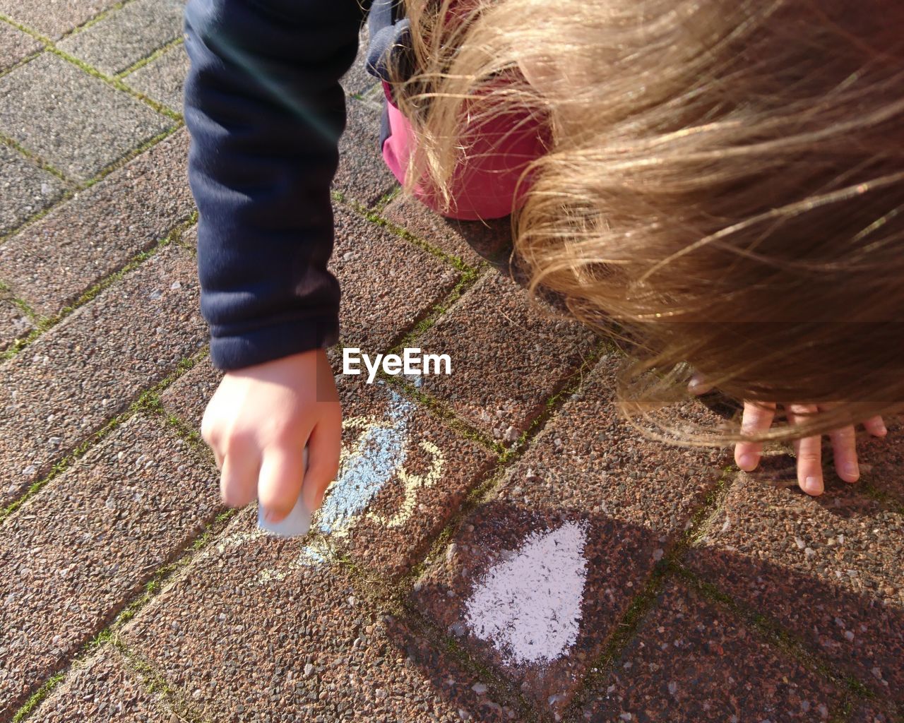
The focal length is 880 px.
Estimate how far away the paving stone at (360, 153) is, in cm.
67.4
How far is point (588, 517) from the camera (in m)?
0.50
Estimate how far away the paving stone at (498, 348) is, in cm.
57.0
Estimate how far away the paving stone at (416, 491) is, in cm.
52.1
